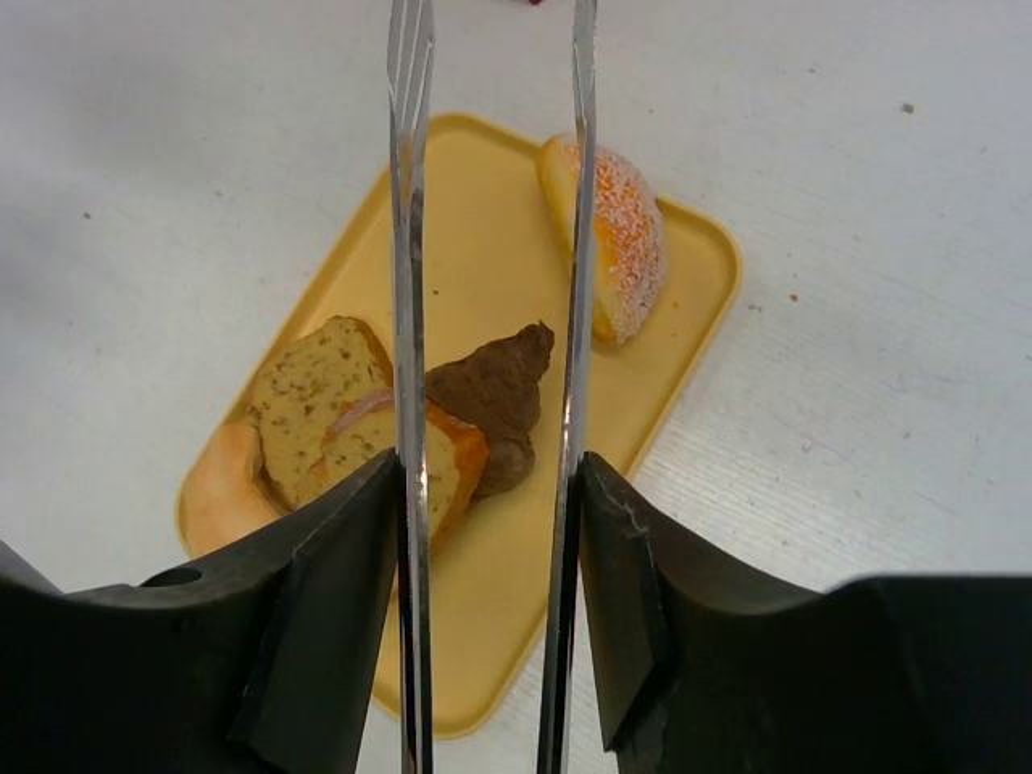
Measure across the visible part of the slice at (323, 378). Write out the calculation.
True span ≈ 9.1 cm
Edges: (264, 457), (365, 324)
Span in pixels = √((365 - 264)² + (457 - 324)²) = 167 px
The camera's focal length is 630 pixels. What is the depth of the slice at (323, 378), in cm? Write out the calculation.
Distance from the camera = focal length × true span / span in pixels = 630 × 9.1 / 167 = 34.3 cm
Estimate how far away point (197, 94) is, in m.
0.448
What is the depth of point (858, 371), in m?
0.319
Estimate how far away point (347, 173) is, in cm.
40.8
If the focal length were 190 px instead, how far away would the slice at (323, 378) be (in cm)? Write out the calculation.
Distance from the camera = focal length × true span / span in pixels = 190 × 9.1 / 167 = 10.4 cm
